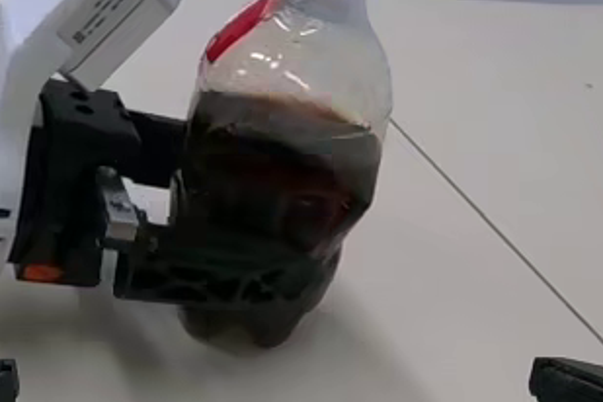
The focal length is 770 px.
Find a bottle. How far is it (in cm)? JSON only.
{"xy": [291, 106], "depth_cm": 25.7}
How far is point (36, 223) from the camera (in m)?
0.253
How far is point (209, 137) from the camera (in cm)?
26.4
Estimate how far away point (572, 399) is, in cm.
9.4
